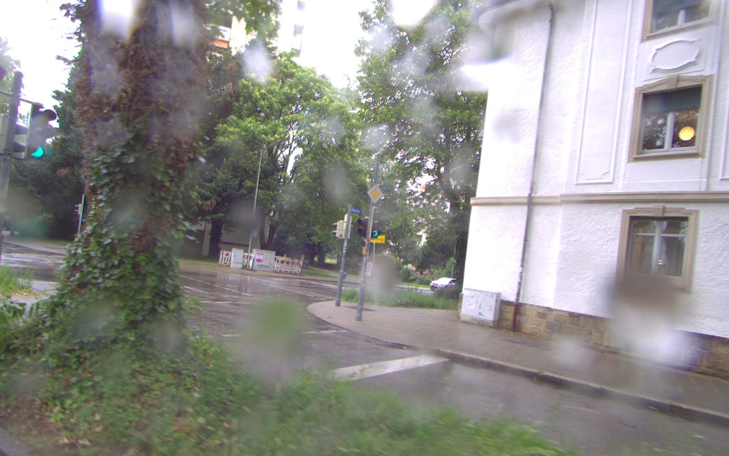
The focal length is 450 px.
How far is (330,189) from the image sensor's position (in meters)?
40.2

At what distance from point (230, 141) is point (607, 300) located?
2681cm

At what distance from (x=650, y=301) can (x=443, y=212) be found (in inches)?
450

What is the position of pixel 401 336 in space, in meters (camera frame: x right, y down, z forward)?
(0.89, 2.55, 10.87)

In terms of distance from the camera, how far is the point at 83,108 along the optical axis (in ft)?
110

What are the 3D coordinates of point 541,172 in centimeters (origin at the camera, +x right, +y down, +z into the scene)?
(519, -153, 1346)

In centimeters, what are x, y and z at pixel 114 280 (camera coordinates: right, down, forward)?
(-216, 44, 378)

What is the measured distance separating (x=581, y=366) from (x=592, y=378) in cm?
118

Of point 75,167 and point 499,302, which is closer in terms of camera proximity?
point 499,302

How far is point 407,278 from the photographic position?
53.4 m

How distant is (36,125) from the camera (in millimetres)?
6590

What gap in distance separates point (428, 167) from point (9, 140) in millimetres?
18940

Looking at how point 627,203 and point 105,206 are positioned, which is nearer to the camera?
point 627,203

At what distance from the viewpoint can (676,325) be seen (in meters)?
10.4

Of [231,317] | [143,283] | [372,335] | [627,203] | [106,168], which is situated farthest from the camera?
[106,168]

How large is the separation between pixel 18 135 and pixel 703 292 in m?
13.3

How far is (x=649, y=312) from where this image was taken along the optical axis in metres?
10.8

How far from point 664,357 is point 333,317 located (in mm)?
8216

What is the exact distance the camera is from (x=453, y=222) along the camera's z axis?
928 inches

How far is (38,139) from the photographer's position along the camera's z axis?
6579 millimetres

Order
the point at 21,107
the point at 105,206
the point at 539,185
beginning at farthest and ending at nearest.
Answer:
1. the point at 105,206
2. the point at 539,185
3. the point at 21,107

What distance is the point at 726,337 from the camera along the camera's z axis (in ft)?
31.9

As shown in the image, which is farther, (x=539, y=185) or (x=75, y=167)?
(x=75, y=167)
